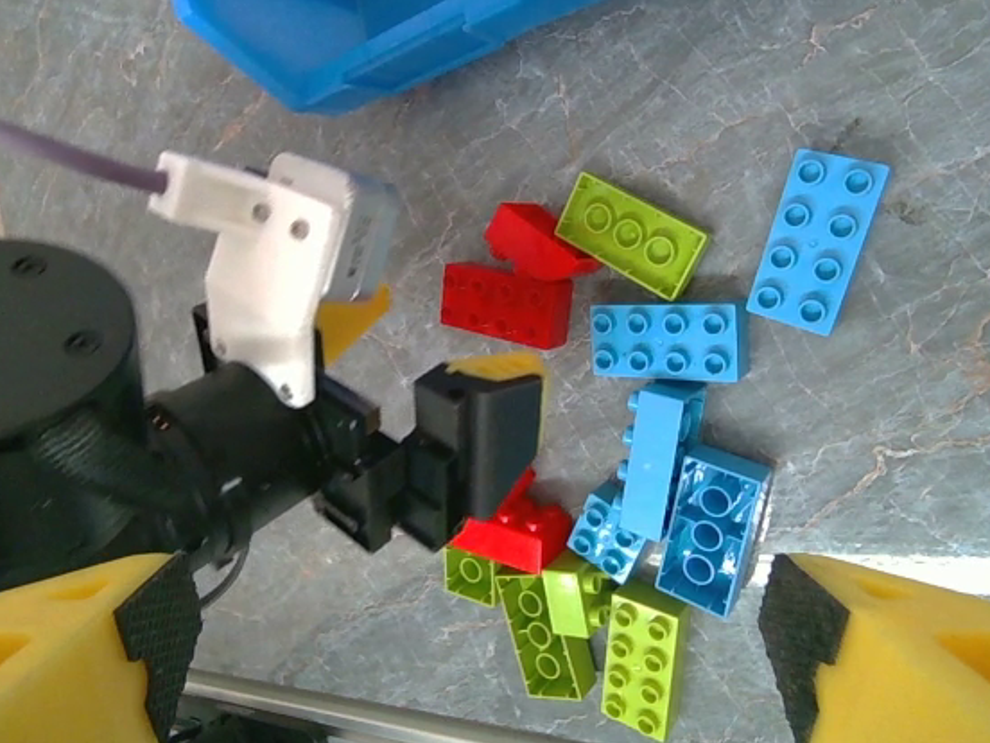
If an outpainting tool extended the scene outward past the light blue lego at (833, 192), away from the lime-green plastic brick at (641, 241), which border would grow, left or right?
Right.
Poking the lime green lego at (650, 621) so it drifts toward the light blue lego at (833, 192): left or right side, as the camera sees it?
Left.
